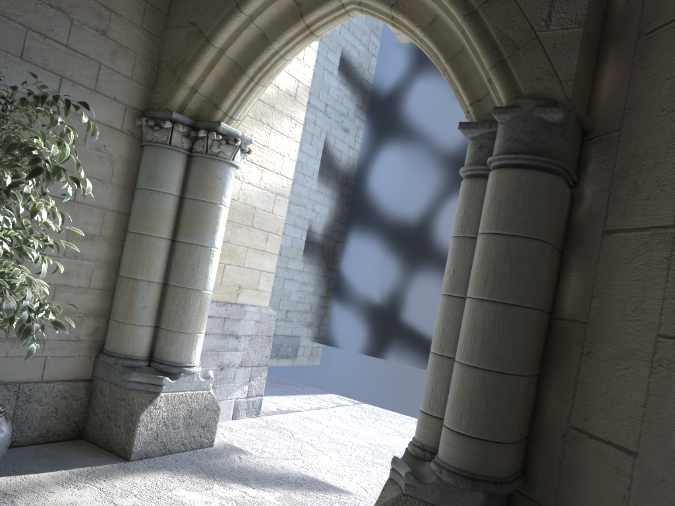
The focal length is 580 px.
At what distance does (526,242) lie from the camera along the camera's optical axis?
6.46ft

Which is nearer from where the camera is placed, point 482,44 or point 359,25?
point 482,44

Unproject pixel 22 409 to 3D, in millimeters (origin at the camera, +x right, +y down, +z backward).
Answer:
(-1466, 602, -2720)

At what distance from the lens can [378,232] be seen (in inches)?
174

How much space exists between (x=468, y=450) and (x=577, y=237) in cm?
86

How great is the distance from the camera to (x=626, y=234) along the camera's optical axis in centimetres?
189

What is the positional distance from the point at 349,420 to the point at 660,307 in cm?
327

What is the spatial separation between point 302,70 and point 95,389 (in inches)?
99.4

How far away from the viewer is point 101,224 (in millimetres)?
2948

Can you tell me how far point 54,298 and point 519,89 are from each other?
2.26 m

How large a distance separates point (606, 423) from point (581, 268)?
0.55 metres

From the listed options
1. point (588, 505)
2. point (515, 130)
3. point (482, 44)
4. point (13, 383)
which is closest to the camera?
point (588, 505)

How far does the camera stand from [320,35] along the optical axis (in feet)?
9.53

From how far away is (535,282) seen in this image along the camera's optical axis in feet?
6.51

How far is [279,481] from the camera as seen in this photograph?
2934 mm

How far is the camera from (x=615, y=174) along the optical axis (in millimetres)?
1993

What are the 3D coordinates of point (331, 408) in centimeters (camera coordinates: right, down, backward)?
(-5, 110, -502)

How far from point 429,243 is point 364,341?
87cm

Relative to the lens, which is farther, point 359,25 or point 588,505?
point 359,25

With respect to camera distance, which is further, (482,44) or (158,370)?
(158,370)

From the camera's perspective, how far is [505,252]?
198 centimetres

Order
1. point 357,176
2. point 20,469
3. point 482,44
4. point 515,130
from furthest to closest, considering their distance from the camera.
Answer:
point 357,176 → point 20,469 → point 482,44 → point 515,130

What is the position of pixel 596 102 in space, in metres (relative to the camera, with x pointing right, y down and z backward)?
(0.96, -0.66, -2.17)
